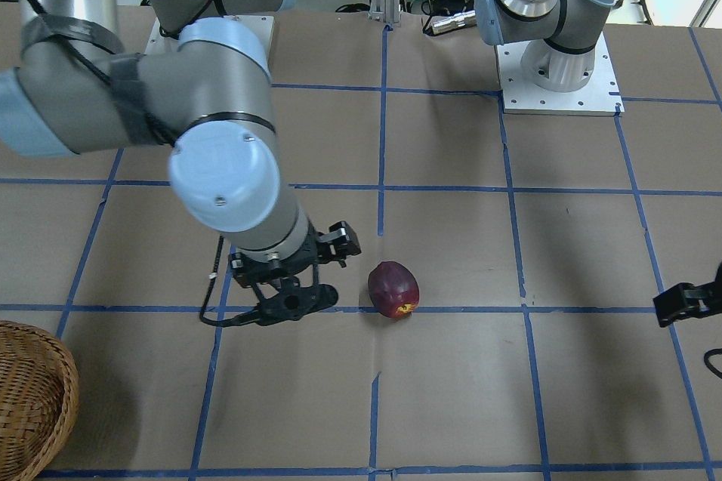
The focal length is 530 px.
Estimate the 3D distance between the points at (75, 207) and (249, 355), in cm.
42.7
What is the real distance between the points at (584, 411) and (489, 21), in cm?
66.8
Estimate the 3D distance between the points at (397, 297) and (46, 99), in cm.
50.0
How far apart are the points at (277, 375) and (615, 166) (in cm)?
72.6
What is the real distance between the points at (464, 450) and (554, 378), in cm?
17.7
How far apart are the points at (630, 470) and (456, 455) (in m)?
0.249
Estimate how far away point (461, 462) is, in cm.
74.4
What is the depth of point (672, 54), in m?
1.192
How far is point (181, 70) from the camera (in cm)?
44.2
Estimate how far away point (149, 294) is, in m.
0.847
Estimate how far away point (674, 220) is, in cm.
96.4
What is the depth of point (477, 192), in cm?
97.6
